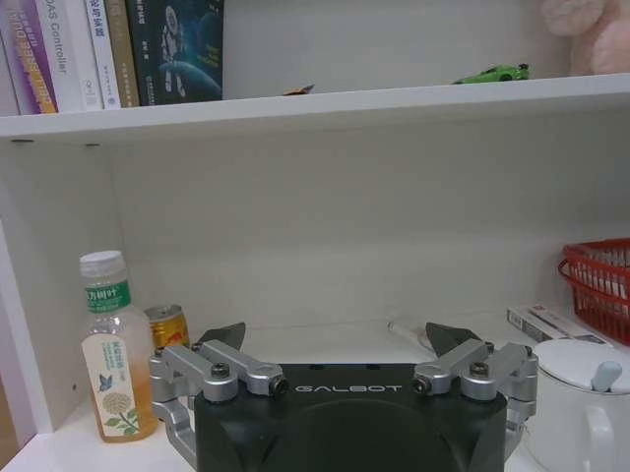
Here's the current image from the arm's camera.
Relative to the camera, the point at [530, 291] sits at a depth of 0.670 m.
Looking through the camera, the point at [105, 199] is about 0.587 m away.
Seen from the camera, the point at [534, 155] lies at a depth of 0.617 m.
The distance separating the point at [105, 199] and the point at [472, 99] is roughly 0.524 m.
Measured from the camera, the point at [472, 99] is 0.369 m away.
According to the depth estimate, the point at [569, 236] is 0.649 m from the camera.
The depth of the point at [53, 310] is 0.452 m.
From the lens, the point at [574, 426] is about 0.313 m away.
